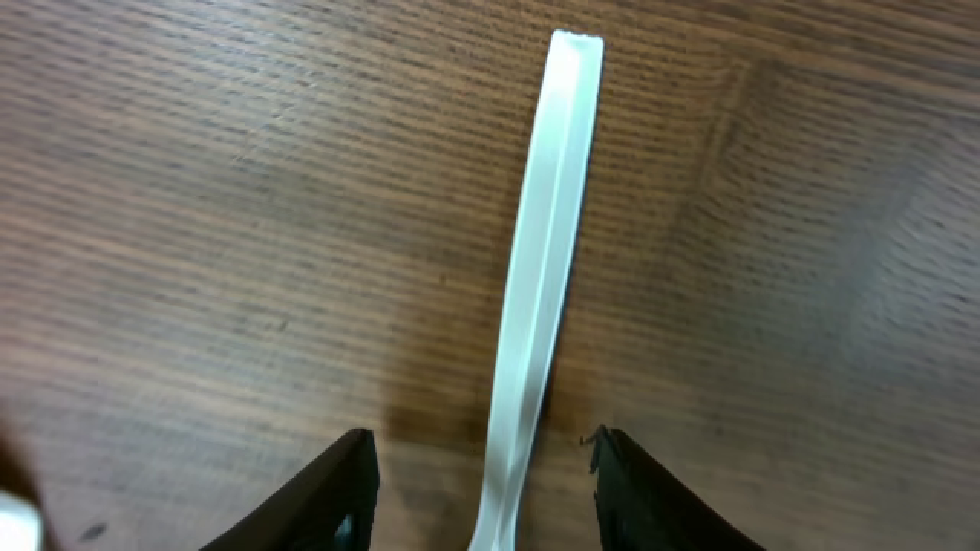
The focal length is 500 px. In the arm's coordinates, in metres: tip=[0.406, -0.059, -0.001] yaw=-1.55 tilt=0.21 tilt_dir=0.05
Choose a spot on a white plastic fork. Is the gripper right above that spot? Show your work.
White plastic fork: at (553, 190)
Spot straight below the gripper: (486, 425)
Gap right in the picture ≈ 0.012 m
Gap up in the picture ≈ 0.049 m
Picture right, in the arm's axes = (cos(yaw), sin(yaw)) = (cos(-1.55), sin(-1.55)) = (0.021, -1.000)
Picture up, in the arm's axes = (-sin(yaw), cos(yaw)) = (1.000, 0.021)
Move = gap right × picture right + gap up × picture up = 0.012 × (0.021, -1.000) + 0.049 × (1.000, 0.021) = (0.049, -0.011) m
New position = tip + move = (0.406, -0.059) + (0.049, -0.011) = (0.455, -0.070) m
Length of the move = √(0.049² + (-0.011)²) = 0.050 m
Lined up (within 0.02 m)? 0.050 ≥ 0.02, so no
